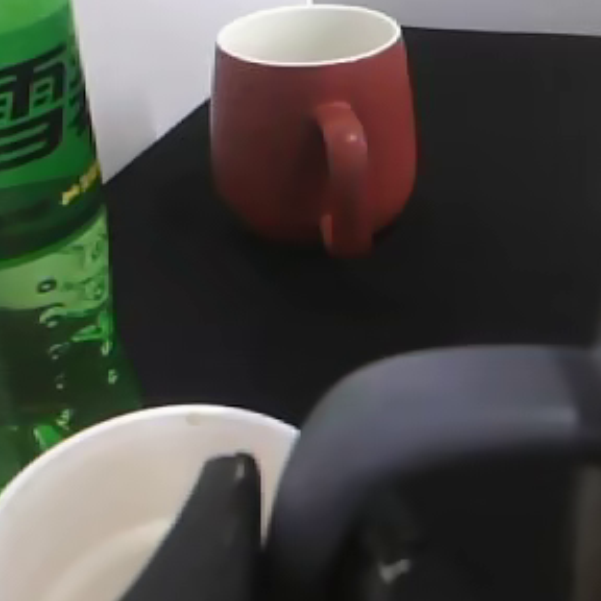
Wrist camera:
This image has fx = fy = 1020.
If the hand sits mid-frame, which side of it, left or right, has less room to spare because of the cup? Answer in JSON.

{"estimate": "left"}

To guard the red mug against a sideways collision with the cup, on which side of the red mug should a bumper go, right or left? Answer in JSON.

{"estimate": "left"}

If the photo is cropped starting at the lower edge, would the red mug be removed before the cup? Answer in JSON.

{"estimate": "no"}

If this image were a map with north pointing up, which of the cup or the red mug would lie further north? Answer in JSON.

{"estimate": "the red mug"}

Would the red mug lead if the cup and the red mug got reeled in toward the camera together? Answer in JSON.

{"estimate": "no"}

